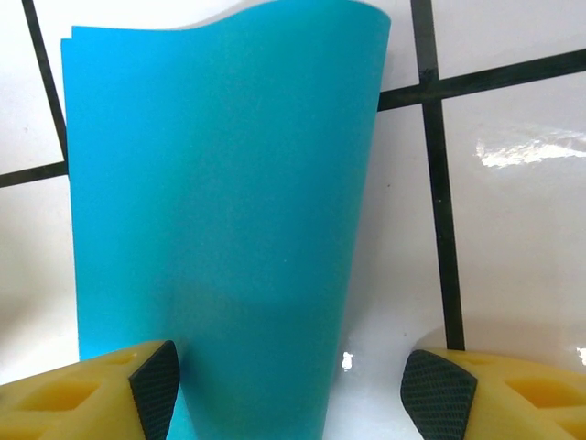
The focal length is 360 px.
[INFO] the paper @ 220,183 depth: 8.3 centimeters.
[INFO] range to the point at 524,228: 7.2 centimeters.
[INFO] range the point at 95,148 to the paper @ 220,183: 3.9 centimeters.
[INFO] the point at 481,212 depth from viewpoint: 7.3 centimeters.
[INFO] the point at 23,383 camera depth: 6.9 centimeters.
